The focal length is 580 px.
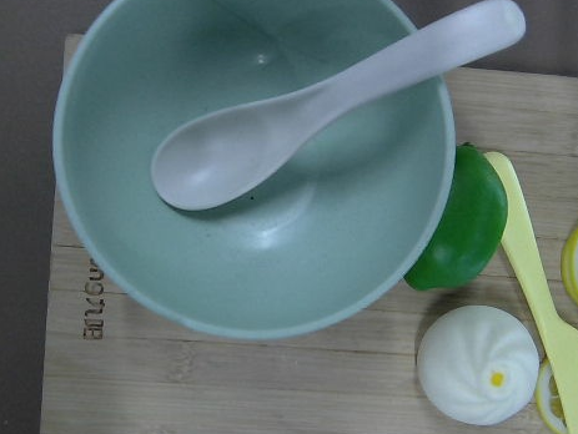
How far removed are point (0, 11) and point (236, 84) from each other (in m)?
0.150

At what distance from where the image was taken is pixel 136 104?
0.738 feet

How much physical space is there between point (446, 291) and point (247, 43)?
0.163 metres

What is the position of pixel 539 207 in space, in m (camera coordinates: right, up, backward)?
(0.134, 0.005, -0.311)

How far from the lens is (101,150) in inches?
8.28

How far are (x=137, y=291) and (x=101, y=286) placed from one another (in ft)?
0.386

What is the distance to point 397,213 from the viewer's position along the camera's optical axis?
8.53 inches

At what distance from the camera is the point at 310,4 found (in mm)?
219

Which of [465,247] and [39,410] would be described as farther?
[39,410]

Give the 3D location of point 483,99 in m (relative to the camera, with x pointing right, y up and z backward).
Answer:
(0.103, 0.062, -0.309)

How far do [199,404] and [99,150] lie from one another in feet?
0.494

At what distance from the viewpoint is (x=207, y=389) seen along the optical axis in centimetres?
29.6

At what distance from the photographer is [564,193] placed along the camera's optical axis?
1.022 ft

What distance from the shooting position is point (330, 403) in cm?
30.1

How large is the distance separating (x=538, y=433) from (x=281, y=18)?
25.2 centimetres

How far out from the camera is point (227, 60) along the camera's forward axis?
241 millimetres

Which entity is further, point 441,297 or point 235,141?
point 441,297

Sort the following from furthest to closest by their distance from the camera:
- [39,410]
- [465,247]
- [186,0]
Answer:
[39,410]
[465,247]
[186,0]

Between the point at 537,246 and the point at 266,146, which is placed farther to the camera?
the point at 537,246

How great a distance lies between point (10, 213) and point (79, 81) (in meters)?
0.139

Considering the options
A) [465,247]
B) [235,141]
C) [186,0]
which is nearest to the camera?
[186,0]

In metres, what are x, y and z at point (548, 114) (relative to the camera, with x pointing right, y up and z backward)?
(0.138, 0.055, -0.311)

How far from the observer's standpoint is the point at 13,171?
11.89 inches
